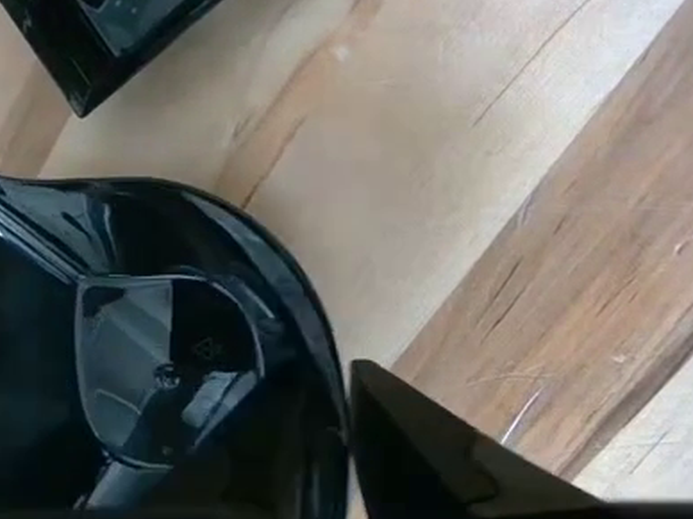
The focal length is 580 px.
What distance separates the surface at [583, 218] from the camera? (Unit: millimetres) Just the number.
117
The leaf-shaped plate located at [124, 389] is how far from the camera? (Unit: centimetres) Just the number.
10.4
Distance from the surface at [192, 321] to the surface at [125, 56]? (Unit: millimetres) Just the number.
52
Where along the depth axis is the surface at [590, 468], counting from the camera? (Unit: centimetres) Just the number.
12.5
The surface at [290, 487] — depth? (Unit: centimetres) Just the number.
7.1
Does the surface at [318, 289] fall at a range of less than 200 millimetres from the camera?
yep
